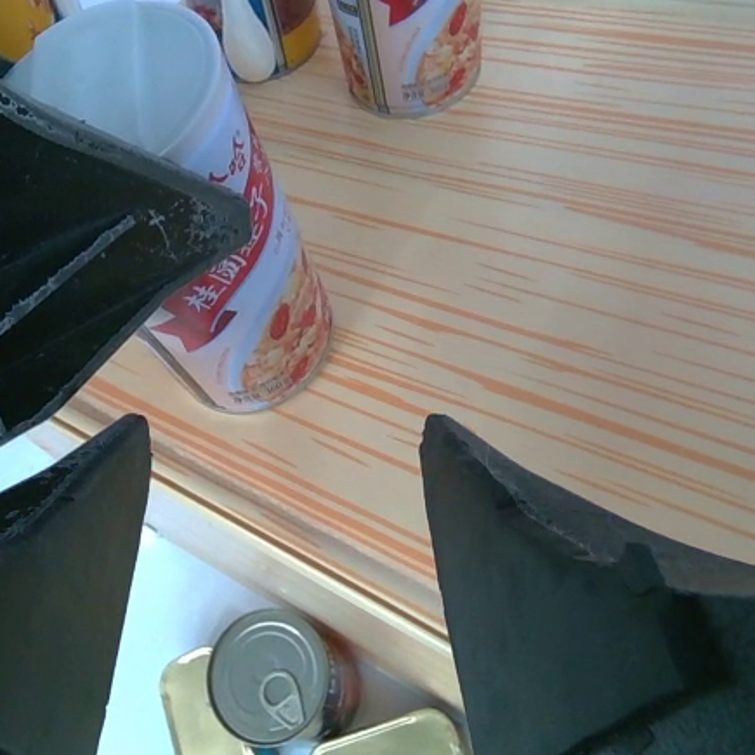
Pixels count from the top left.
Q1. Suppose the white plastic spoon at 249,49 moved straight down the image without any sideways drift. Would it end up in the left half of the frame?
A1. Yes.

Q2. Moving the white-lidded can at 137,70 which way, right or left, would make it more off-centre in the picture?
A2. Left.

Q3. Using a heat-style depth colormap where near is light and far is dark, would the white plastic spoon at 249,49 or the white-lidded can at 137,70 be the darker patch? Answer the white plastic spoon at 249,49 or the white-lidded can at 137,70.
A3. The white plastic spoon.

